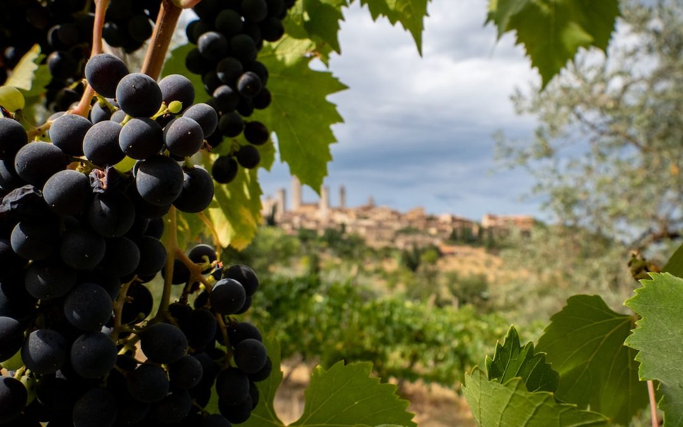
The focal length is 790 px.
Input: Say the depth of the vine stem at pixel [169, 263]. No need to be exact.
Output: 26 cm
Input: Say the depth of the single grape at pixel [39, 162]. No need to be exact.
Output: 23 cm
Input: Say the depth of the green grape leaf at pixel [300, 109]. No need to be exact.
Output: 39 cm
Input: Say the depth of the spot at [57, 205]. No need to be exact.
Output: 22 cm
Input: Say the depth of the spot at [92, 352]. No need to be exact.
Output: 22 cm
